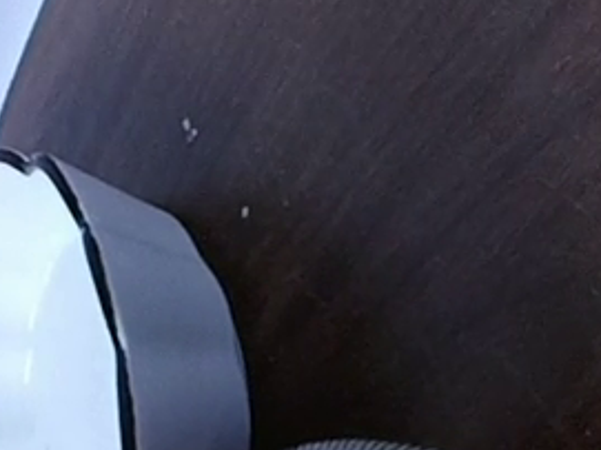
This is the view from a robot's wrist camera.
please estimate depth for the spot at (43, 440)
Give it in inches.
9.6in
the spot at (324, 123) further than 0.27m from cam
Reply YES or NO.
NO
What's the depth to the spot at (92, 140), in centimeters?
25.5cm
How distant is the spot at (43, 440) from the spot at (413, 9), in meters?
0.185m
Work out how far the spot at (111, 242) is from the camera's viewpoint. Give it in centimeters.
16.0cm
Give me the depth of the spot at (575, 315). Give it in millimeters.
126mm
